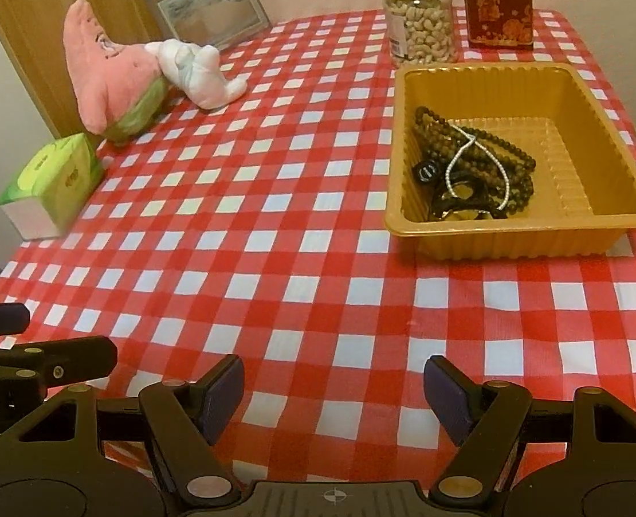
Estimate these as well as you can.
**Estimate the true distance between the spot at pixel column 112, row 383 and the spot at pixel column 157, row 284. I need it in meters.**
0.11 meters

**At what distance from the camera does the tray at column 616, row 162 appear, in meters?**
0.29 meters

